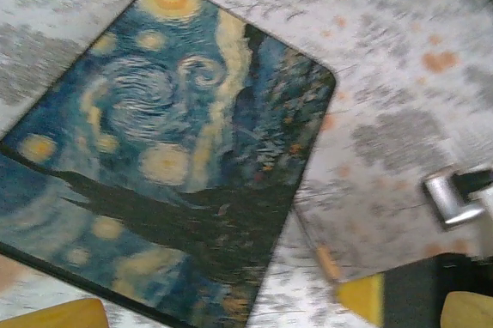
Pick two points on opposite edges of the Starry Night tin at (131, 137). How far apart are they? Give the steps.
Actual span ≈ 17.5 cm
Endpoints: (40, 98), (289, 204)
Span in pixels = sqrt((289 - 40)^2 + (204 - 98)^2) = 271 px
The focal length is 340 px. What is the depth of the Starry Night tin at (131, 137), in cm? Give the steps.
Distance = focal length * actual span / span in pixels = 340 * 17.5 / 271 = 22.0 cm
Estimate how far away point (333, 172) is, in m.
0.366
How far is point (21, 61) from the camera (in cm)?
30.1
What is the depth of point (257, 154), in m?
0.244
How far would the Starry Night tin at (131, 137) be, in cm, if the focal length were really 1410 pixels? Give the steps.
Distance = focal length * actual span / span in pixels = 1410 * 17.5 / 271 = 91.1 cm
